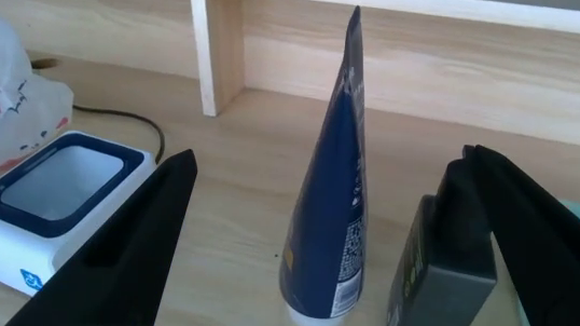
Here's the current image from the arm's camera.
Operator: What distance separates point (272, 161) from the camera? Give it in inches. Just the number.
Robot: 15.2
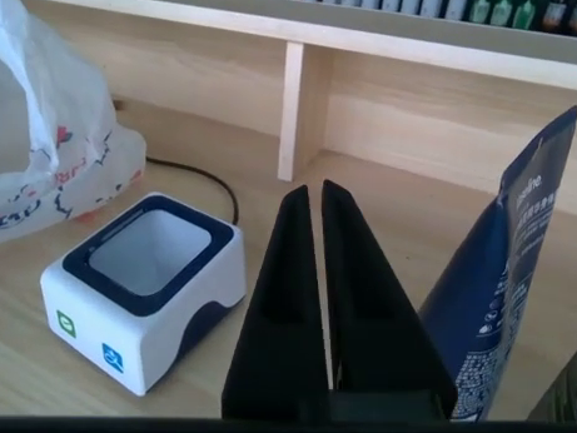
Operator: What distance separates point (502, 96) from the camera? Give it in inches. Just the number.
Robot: 16.4
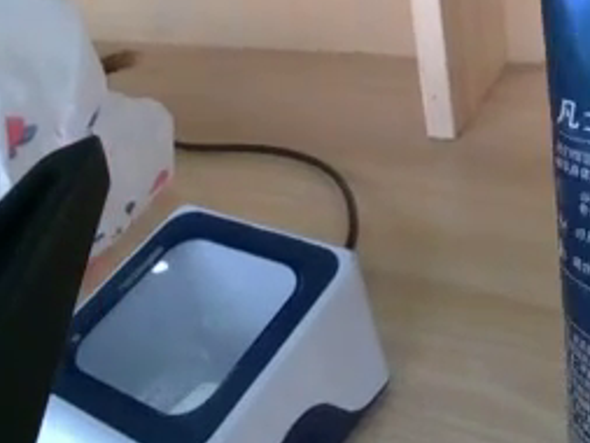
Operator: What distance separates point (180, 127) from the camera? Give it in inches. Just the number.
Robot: 20.7
